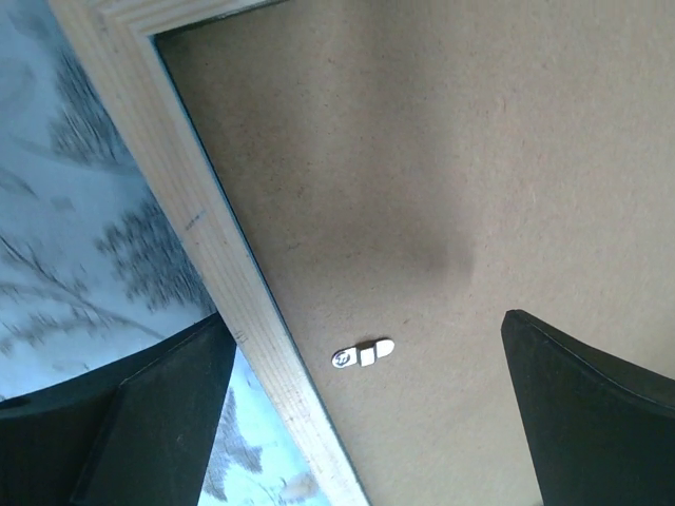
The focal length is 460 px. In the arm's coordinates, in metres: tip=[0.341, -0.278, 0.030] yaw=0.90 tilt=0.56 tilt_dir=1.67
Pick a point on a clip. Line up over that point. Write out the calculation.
Clip: at (363, 355)
Spot straight below the gripper: (362, 300)
Gap right in the image ≈ -0.001 m
Gap up in the image ≈ -0.025 m
Image right, in the arm's axes = (cos(yaw), sin(yaw)) = (cos(0.90), sin(0.90)) = (0.622, 0.783)
Image up, in the arm's axes = (-sin(yaw), cos(yaw)) = (-0.783, 0.622)
Move = gap right * image right + gap up * image up = -0.001 * (0.622, 0.783) + (-0.025) * (-0.783, 0.622) = (0.019, -0.016) m
New position = tip + move = (0.341, -0.278) + (0.019, -0.016) = (0.360, -0.294) m
Length of the move = sqrt(0.019^2 + (-0.016)^2) = 0.025 m
Already lined up (within 0.02 m)? 0.025 >= 0.02, so no
